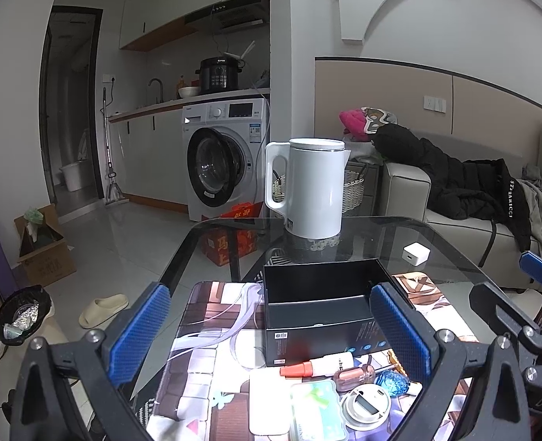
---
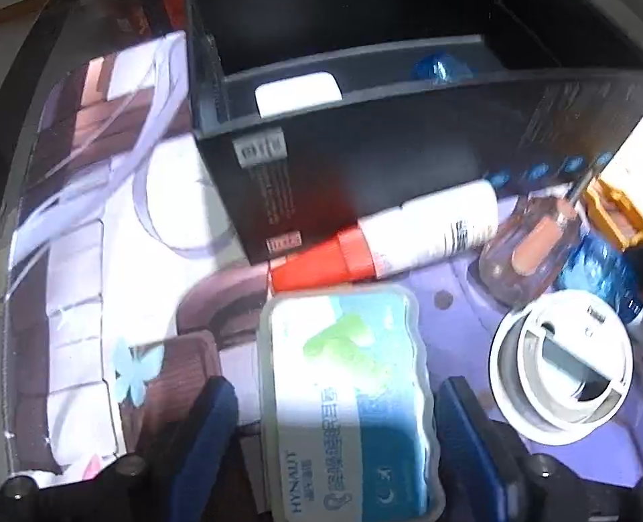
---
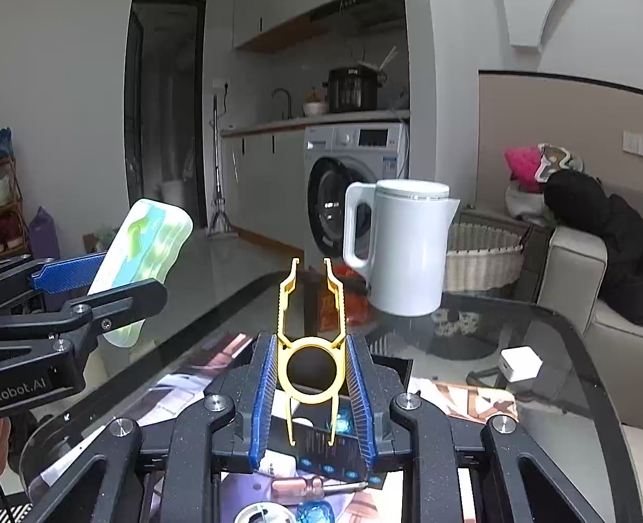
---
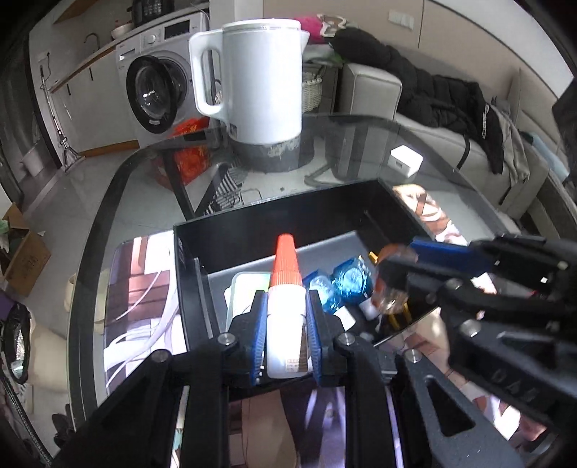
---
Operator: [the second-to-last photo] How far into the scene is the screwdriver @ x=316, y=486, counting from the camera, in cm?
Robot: 22.0 cm
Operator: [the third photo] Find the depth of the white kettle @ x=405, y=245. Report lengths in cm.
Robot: 52.5 cm
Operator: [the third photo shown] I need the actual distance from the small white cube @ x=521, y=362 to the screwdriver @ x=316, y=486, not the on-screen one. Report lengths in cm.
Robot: 32.4 cm
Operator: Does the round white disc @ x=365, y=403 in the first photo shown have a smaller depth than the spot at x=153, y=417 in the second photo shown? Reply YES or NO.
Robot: NO
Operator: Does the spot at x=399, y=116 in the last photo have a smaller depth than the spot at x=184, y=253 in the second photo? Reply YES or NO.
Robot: NO
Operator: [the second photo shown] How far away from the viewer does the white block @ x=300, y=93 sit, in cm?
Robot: 18.9 cm
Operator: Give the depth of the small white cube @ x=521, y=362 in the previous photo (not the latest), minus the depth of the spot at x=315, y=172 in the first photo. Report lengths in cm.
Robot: -14.6 cm
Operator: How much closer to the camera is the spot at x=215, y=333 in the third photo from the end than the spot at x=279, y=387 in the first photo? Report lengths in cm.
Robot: 7.5 cm
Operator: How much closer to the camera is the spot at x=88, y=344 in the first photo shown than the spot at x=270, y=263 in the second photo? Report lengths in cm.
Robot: 10.4 cm
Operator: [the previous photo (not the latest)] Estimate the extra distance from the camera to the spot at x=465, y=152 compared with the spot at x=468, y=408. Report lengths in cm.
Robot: 105.5 cm
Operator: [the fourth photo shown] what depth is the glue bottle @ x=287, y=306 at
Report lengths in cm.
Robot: 10.9 cm
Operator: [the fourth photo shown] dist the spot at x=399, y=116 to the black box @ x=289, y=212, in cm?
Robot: 89.6 cm
